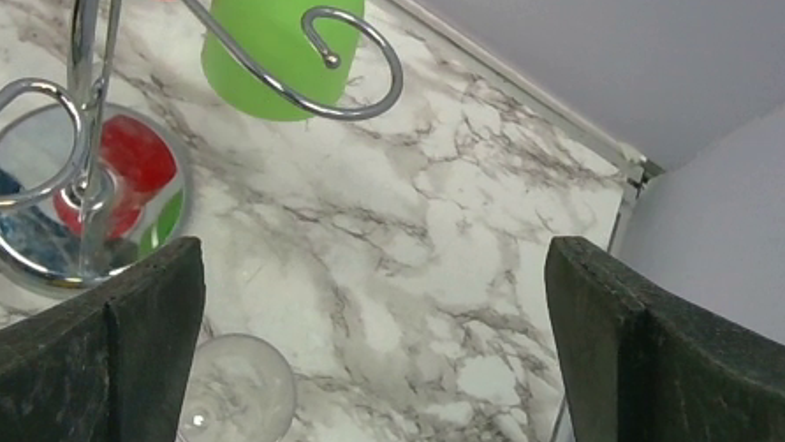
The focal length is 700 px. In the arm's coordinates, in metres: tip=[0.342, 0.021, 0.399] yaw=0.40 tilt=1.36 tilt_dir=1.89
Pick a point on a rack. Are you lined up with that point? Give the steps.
Rack: pixel (46, 256)
Spot straight below the gripper: (174, 429)
Gap right in the picture ~ -0.099 m
Gap up in the picture ~ 0.103 m
Picture right, in the arm's axes = (cos(yaw), sin(yaw)) = (cos(0.40), sin(0.40)) = (0.921, 0.389)
Picture up, in the arm's axes = (-sin(yaw), cos(yaw)) = (-0.389, 0.921)
Move = gap right * picture right + gap up * picture up = -0.099 * (0.921, 0.389) + 0.103 * (-0.389, 0.921) = (-0.131, 0.056) m
Goal = tip + move = (0.342, 0.021) + (-0.131, 0.056) = (0.211, 0.077) m
Distance to move = sqrt((-0.131)**2 + 0.056**2) = 0.142 m
Lined up (within 0.02 m)? 0.142 >= 0.02, so no
